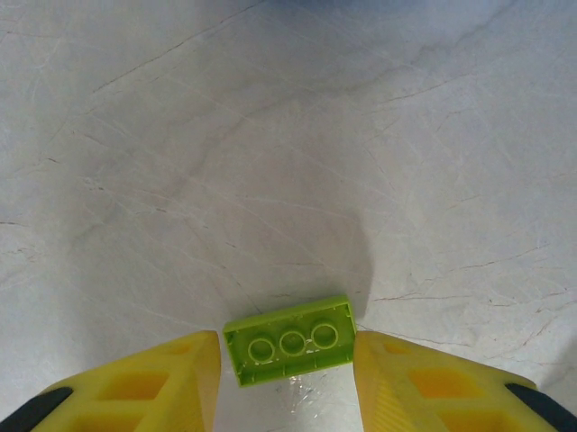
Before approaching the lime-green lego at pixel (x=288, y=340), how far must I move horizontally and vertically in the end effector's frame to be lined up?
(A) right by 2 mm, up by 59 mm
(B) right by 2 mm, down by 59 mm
(B) right by 2 mm, down by 59 mm
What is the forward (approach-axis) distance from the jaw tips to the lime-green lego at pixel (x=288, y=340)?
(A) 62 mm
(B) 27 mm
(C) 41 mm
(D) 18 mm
(A) 62 mm
